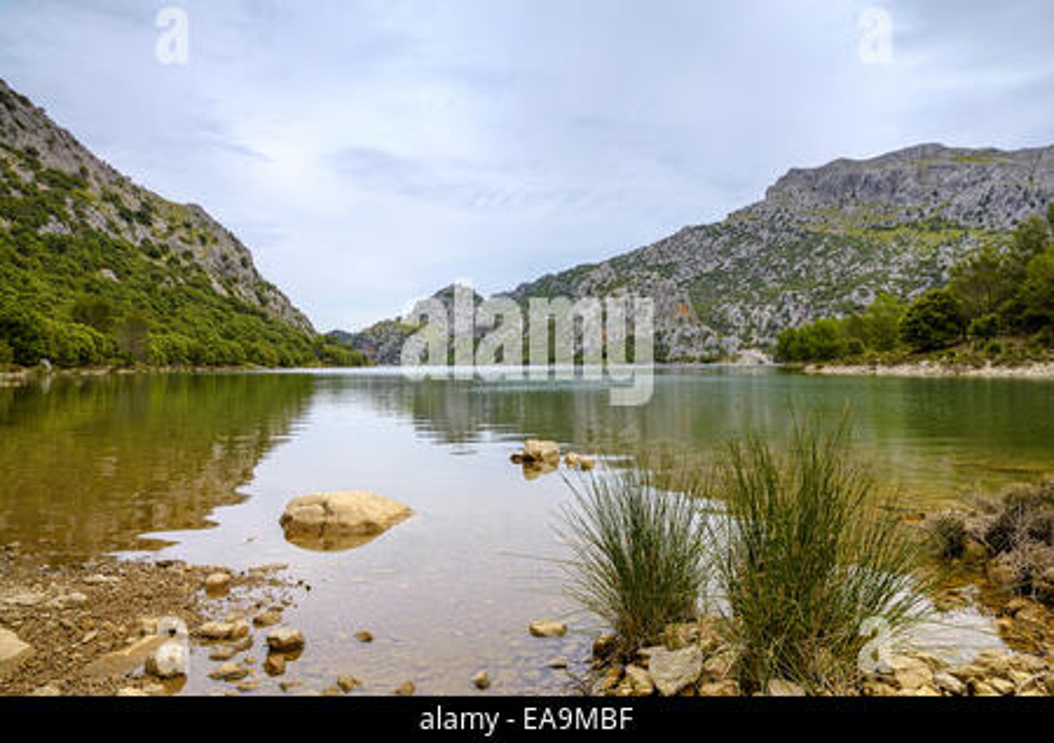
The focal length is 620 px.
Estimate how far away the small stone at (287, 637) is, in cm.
620.7
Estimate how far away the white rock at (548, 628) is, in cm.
656.6
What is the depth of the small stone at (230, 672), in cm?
555.5
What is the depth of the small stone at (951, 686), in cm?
498.0
